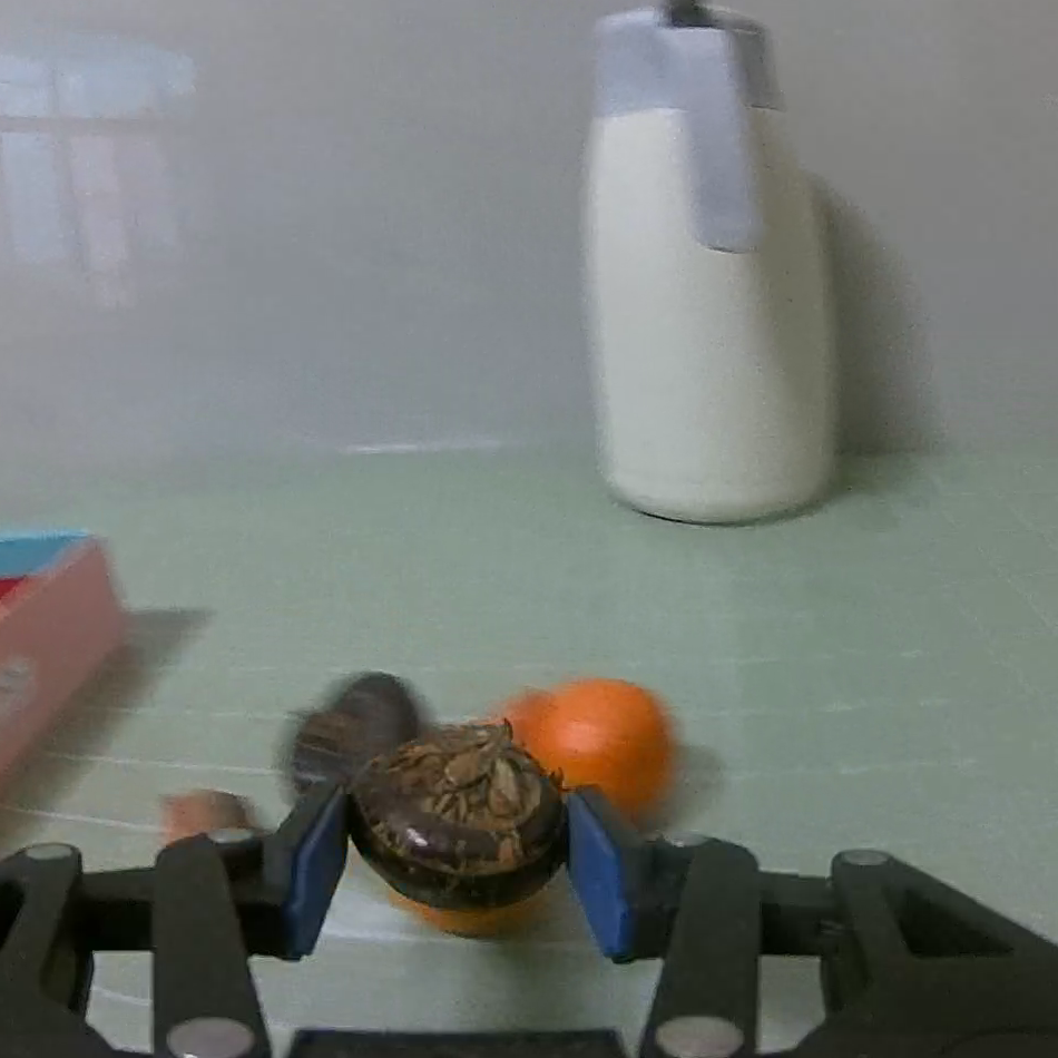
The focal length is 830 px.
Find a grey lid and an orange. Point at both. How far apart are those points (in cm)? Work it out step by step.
Grey lid: at (691, 58), depth ≈ 28.7 cm
Orange: at (598, 732), depth ≈ 21.0 cm
Gap in the image plane ≈ 27.4 cm
Depth gap = 28.7 − 21.0 = 7.7 cm
Straight-line distance = √(gap in the image plane² + depth gap²) = √(27.4² + 7.7²) = 28.5 cm
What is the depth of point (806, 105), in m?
0.412
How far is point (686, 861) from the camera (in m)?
0.094
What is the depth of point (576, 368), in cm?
52.6
